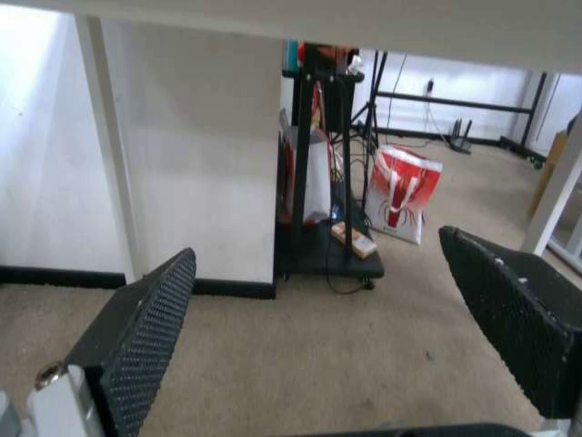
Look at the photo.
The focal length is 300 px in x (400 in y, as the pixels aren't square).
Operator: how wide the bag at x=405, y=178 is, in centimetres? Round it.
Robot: 26 cm.
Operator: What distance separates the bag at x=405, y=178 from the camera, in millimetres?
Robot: 1307 mm.
